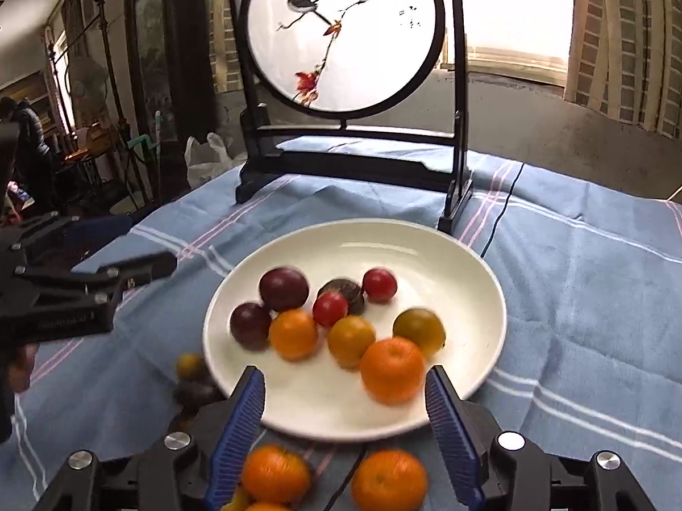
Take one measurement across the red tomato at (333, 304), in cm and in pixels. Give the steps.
True span ≈ 3.0 cm
Edges: (314, 319), (344, 296)
Apparent span = √((344 − 314)² + (319 − 296)²) = 38 px
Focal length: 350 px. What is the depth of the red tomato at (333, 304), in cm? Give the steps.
Distance from the camera = focal length × true span / apparent span = 350 × 3.0 / 38 = 27.6 cm
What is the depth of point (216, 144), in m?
1.22
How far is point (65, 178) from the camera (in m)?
2.57
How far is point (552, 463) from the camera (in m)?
0.07
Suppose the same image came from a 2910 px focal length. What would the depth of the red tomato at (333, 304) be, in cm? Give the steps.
Distance from the camera = focal length × true span / apparent span = 2910 × 3.0 / 38 = 229.7 cm
